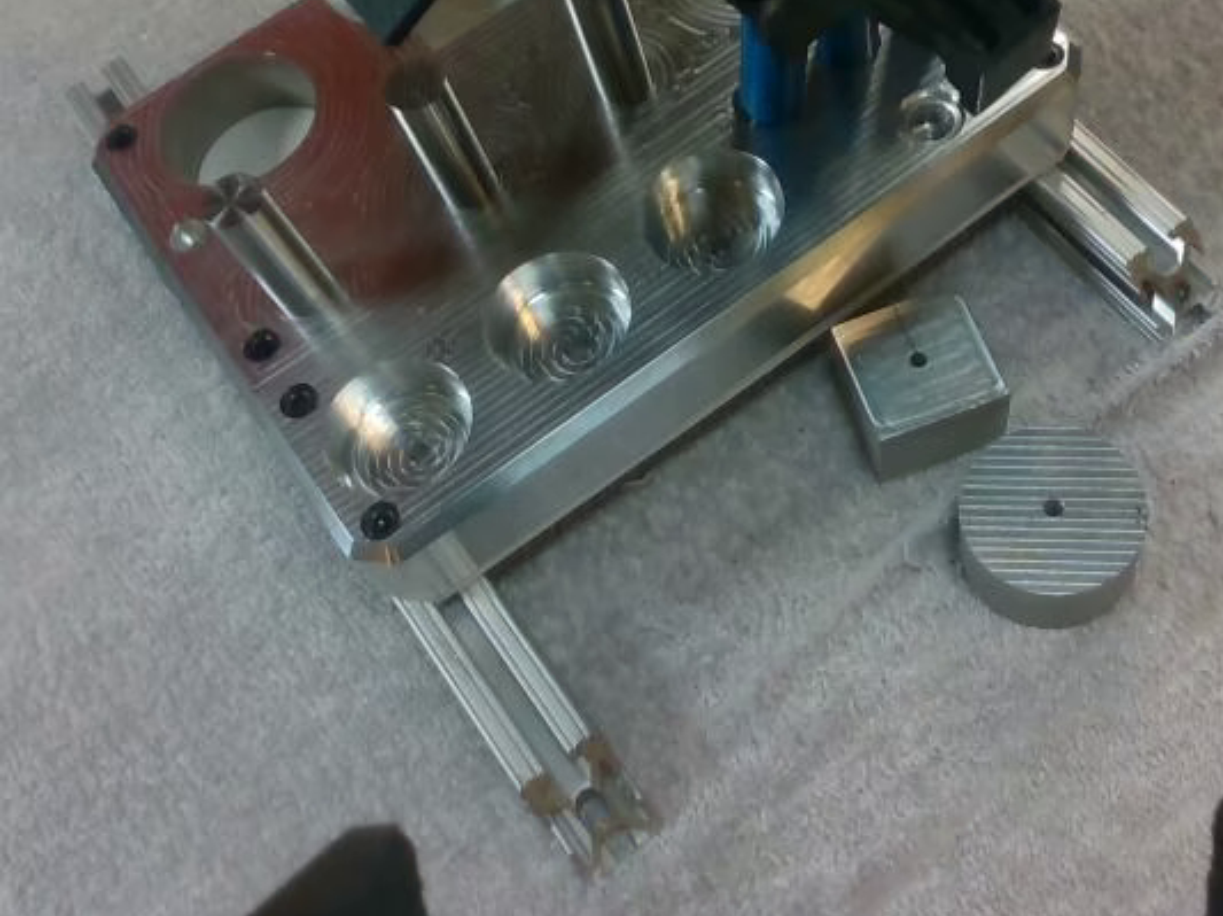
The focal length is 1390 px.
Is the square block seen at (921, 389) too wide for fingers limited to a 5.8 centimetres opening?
nope
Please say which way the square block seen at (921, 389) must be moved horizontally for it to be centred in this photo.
left
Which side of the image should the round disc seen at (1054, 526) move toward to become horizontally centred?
left
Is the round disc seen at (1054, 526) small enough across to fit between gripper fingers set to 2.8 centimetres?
nope
